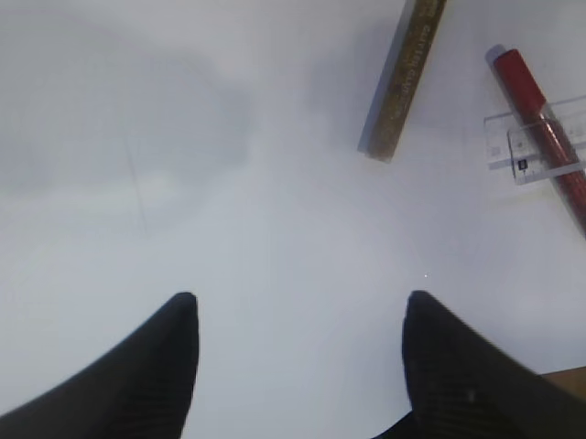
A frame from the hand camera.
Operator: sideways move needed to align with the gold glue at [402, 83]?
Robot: Right 5.1 cm.
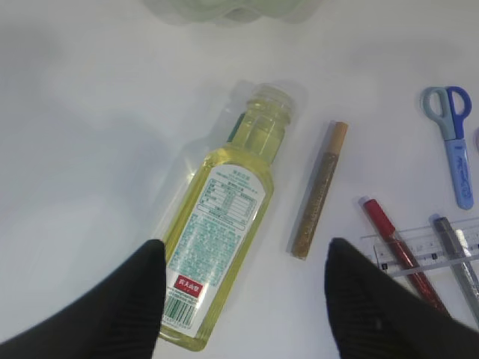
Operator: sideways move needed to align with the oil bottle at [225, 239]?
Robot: Left 1.3 cm.
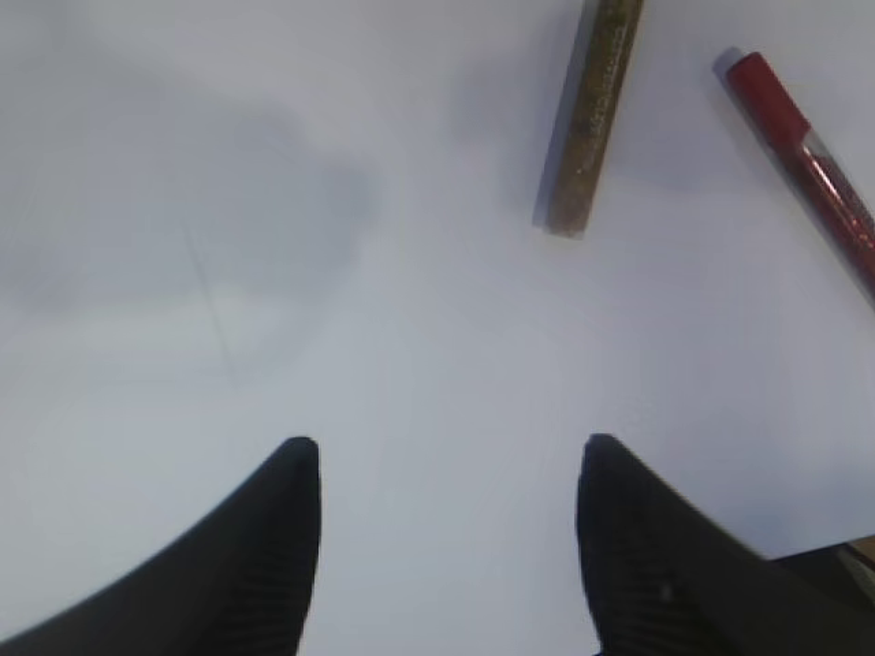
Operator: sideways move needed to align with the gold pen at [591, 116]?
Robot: Right 4.7 cm.
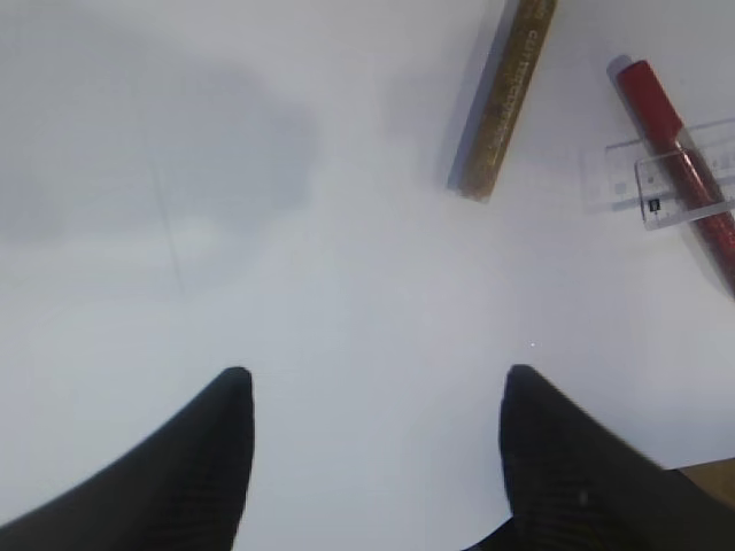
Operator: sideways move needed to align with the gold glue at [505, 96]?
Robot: Right 5.0 cm.
